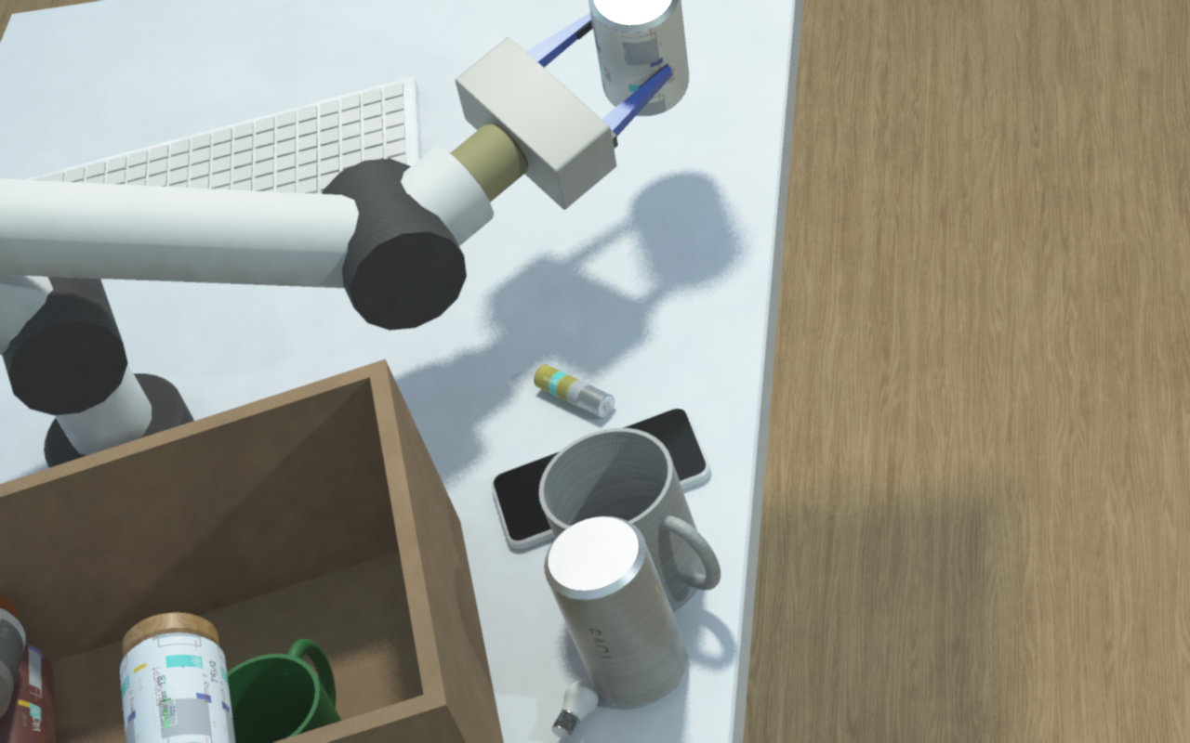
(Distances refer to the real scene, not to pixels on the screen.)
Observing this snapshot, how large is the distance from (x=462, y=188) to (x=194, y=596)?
1.128 feet

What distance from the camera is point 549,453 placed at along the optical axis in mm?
1851

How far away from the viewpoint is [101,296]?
186.7cm

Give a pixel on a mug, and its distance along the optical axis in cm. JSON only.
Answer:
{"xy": [626, 490], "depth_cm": 175.5}

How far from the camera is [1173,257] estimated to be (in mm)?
3114

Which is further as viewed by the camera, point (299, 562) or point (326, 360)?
point (326, 360)

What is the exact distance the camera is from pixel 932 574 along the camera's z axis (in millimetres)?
2879

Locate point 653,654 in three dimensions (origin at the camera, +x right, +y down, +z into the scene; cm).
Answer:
(3.7, 18.0, 163.9)

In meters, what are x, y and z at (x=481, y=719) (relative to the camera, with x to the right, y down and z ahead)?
(-0.071, 0.218, 1.614)

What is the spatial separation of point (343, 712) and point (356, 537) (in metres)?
0.134

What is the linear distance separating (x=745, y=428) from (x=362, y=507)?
274 millimetres

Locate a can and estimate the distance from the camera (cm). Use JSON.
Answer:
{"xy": [641, 49], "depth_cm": 184.6}

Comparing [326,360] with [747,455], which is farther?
[326,360]

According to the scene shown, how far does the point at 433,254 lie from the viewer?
5.888 ft

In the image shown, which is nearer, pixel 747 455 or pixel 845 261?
pixel 747 455

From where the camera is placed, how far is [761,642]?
9.438 ft

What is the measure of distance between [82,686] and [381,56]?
672 mm

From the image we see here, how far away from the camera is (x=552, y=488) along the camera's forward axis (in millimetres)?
1711

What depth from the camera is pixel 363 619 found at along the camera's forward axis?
1.784 meters
